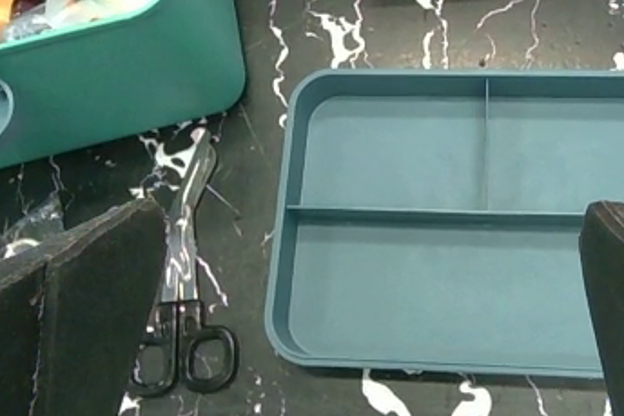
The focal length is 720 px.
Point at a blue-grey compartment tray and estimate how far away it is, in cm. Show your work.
Position in the image: (438, 191)
Edge pixels: (483, 371), (491, 71)
Size in the image = sqrt((491 - 483)^2 + (371 - 71)^2) = 300 px
Real size ≈ 15.6 cm
Distance = focal length * real size / size in the image = 720 * 15.6 / 300 = 37.4 cm
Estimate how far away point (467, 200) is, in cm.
39.1
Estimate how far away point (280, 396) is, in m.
0.364
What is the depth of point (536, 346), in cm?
36.1
